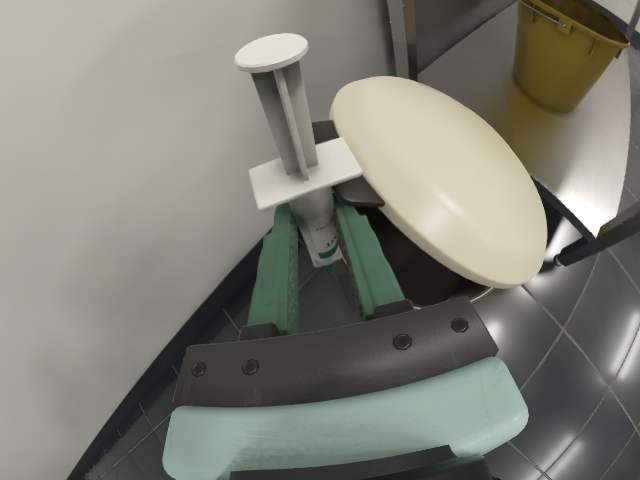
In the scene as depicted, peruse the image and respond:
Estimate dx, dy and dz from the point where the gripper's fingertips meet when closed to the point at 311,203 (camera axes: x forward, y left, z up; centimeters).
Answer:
(-3.9, 0.0, -0.2)

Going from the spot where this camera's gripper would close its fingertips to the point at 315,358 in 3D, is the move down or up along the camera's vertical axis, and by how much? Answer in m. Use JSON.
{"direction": "down", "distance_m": 0.048}

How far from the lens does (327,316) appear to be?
2.033ft

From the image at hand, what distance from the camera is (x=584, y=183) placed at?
336mm

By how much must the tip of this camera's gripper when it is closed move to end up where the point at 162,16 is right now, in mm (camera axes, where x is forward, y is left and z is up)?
(10, 176, 234)

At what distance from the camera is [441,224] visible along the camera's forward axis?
13.5cm

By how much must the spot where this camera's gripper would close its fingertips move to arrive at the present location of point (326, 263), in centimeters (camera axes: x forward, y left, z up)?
(5.2, -0.9, -4.0)

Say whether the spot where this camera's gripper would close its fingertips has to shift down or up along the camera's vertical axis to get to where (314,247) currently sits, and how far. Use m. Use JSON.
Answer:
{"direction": "down", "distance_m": 0.026}

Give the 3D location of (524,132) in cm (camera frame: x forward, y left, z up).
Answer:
(40.8, -44.7, 23.5)

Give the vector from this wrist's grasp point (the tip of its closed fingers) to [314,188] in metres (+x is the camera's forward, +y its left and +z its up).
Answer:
(-0.050, -0.001, 0.003)

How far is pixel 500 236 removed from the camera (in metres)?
0.14

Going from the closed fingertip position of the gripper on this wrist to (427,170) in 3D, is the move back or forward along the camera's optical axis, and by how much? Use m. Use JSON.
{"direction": "back", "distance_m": 0.027}

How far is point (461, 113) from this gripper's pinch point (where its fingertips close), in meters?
0.16

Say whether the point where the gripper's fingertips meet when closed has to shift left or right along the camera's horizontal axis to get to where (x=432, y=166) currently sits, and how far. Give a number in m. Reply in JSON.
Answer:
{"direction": "right", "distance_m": 0.072}

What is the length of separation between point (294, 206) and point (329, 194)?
0.02 m

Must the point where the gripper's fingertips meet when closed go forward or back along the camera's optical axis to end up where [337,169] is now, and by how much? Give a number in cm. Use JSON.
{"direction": "back", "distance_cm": 4.8}

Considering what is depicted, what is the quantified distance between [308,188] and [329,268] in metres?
0.15

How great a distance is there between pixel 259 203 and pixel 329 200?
40mm

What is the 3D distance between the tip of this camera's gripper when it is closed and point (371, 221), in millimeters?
392

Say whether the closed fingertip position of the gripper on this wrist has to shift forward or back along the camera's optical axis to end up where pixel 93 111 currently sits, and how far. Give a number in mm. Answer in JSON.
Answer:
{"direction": "forward", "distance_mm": 28}
